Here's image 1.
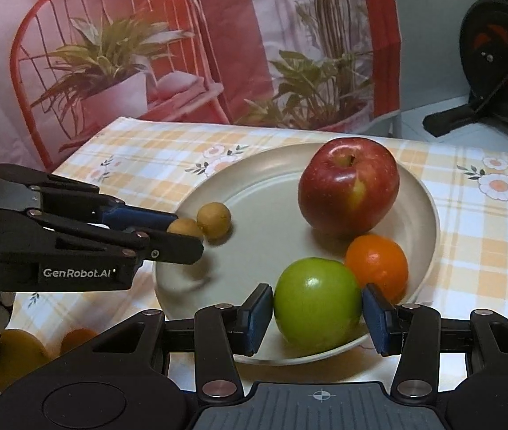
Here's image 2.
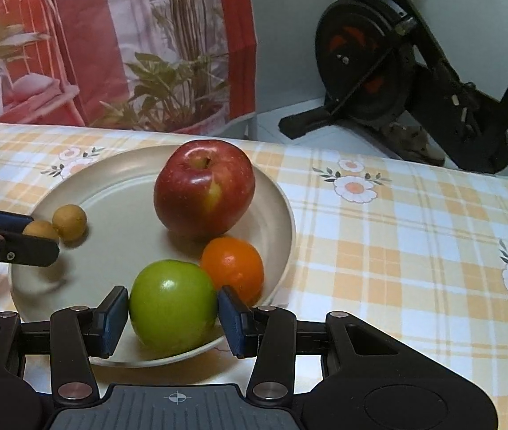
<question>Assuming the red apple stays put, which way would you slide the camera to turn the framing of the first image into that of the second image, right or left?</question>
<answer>right</answer>
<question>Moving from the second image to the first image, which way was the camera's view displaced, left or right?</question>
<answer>left</answer>
